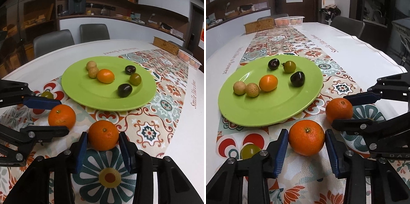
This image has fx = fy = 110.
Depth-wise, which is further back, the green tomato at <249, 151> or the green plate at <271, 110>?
the green plate
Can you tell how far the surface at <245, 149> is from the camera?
about 4 inches
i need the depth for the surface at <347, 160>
about 3 inches
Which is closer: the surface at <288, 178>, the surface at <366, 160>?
the surface at <366, 160>
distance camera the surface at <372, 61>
about 13 inches
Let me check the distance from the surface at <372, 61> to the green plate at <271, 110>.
about 14 inches
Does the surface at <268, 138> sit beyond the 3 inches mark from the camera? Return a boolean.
true
